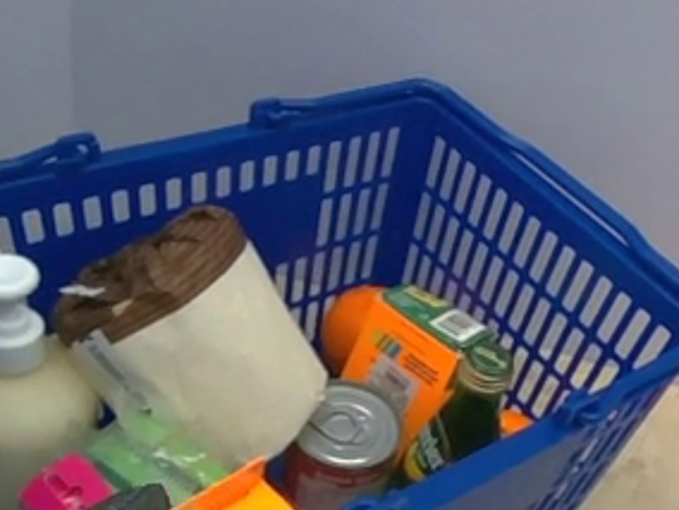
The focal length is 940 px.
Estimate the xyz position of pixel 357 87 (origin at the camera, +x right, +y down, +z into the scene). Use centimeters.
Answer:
(1.6, -11.9, 69.2)

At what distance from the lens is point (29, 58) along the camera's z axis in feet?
2.21

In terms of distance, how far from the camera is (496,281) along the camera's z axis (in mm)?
636

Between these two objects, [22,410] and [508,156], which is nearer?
[22,410]

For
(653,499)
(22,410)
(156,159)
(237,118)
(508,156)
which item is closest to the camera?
(22,410)

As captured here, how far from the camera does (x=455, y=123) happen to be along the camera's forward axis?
2.083ft

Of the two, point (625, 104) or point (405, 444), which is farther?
point (625, 104)

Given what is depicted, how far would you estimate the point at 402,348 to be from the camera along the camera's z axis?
581mm

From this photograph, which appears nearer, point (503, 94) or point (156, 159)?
point (156, 159)

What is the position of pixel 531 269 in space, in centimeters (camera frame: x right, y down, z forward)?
(13.1, 0.9, 62.5)

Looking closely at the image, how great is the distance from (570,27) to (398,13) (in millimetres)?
117

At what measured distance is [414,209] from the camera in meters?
0.69

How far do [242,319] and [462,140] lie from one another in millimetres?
220

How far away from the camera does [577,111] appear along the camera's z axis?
653 mm

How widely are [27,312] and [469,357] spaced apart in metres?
0.22

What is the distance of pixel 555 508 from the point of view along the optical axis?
0.56 metres

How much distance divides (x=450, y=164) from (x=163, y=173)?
0.20 m

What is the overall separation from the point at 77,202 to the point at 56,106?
21.5 centimetres

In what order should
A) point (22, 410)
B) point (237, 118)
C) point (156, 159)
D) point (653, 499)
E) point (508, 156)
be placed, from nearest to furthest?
point (22, 410) < point (156, 159) < point (508, 156) < point (653, 499) < point (237, 118)

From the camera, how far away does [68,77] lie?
0.74 metres

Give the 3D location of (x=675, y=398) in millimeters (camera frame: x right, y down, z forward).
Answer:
(280, 118, 740)

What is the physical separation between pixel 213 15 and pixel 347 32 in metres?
0.10

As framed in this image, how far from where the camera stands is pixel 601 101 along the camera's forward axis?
2.110 feet
